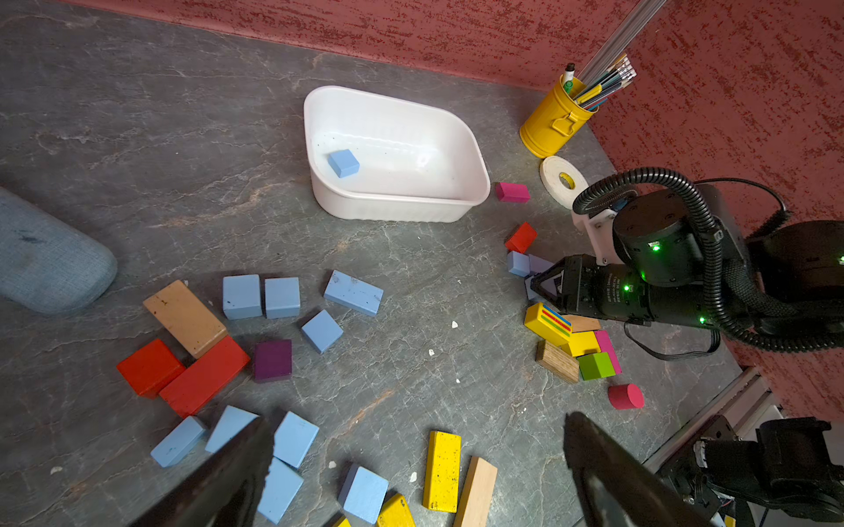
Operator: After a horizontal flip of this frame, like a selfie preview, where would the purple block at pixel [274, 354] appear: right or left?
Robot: right
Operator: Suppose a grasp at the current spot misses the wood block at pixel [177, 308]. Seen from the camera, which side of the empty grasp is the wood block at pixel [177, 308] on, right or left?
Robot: left
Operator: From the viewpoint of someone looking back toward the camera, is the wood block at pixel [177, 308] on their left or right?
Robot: right
